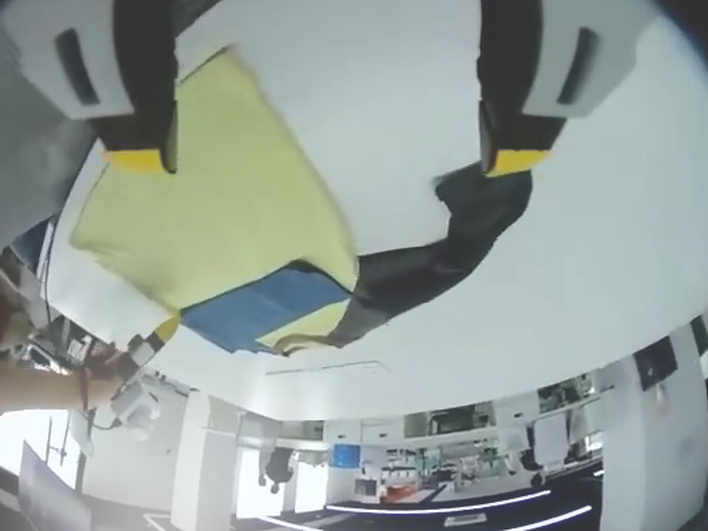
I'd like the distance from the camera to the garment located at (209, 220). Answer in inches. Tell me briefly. About 10.6 inches from the camera.
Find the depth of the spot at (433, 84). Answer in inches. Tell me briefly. Looks like 6.7 inches.
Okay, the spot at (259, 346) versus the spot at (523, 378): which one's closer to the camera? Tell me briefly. The spot at (259, 346) is closer to the camera.
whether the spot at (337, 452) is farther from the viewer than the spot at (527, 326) yes
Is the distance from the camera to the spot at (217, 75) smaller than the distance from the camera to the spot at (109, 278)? yes
